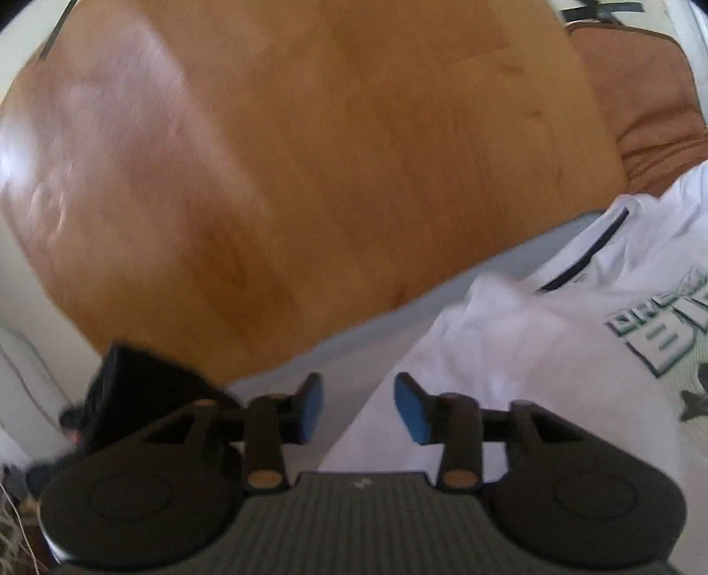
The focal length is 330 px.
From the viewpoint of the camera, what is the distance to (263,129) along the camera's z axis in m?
0.279

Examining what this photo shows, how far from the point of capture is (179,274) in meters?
0.345

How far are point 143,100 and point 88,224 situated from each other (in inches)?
6.68

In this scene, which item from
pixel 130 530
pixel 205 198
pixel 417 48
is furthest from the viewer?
pixel 205 198

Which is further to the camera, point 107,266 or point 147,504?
point 107,266

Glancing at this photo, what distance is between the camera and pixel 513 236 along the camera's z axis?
0.339m

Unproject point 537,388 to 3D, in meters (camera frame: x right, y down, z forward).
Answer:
(0.099, 0.047, 0.166)

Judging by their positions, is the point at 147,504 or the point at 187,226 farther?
the point at 187,226

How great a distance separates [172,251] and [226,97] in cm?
18.0

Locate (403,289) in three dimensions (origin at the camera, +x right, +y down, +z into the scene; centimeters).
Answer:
(4.6, -1.7, 36.8)

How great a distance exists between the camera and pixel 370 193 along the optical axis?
1.042ft

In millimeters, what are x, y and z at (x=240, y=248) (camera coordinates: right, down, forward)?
(-130, -60, 337)

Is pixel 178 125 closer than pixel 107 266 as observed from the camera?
Yes

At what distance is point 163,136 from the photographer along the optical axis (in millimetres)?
268

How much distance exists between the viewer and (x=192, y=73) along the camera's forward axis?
23.7cm

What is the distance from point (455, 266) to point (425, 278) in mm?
37

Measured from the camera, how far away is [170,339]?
388mm

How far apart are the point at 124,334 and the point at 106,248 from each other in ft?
0.419

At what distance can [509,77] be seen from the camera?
25.7cm

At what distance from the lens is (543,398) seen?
159mm

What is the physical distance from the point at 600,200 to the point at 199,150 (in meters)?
0.452

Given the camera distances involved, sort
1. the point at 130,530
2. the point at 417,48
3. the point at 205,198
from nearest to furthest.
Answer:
the point at 130,530
the point at 417,48
the point at 205,198

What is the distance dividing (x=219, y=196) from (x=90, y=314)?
0.280m
